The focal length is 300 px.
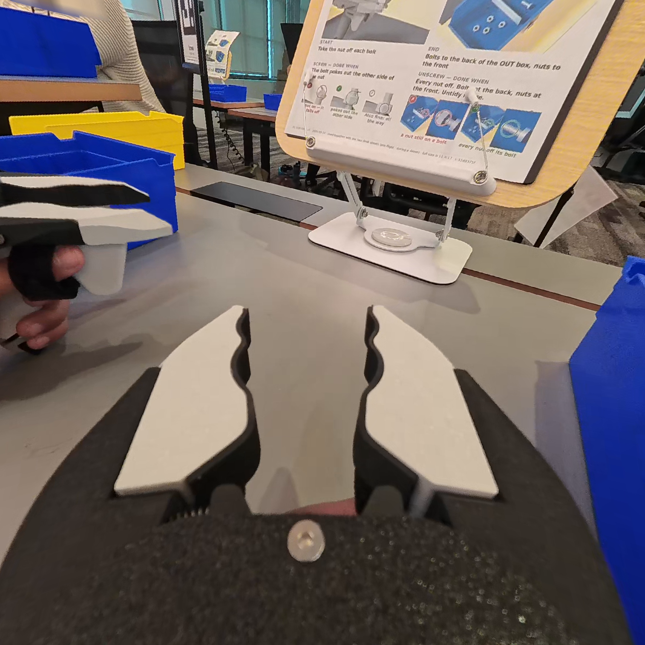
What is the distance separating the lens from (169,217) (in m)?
0.426

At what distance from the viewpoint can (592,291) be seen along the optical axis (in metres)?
0.424

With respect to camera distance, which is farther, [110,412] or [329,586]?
[110,412]

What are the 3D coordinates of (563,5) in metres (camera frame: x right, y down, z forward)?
(0.209, -0.277, 0.284)

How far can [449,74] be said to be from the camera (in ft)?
1.051

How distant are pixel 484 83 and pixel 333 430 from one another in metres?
0.356

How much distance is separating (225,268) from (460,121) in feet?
0.982

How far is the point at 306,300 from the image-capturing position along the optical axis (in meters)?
0.343

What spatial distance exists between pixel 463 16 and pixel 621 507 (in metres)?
0.427

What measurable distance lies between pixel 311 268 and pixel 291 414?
0.227 meters

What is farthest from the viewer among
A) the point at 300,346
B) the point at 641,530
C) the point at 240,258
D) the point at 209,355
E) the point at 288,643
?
the point at 240,258

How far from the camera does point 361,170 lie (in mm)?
359

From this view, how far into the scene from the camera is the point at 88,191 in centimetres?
22.9

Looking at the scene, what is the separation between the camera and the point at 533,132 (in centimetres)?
29.6

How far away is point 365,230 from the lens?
0.501 m

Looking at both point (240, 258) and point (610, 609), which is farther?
point (240, 258)

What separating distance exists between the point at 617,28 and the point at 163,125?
698 mm

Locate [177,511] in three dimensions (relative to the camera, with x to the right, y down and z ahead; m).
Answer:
(-0.029, 0.038, 0.059)

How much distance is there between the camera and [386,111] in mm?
345

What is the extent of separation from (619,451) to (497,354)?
0.125 metres

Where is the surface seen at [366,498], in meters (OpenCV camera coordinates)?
(0.026, 0.107, 0.183)

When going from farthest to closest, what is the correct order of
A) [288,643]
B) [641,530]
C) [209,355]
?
[641,530] → [209,355] → [288,643]

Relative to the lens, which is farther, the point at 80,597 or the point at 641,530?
the point at 641,530
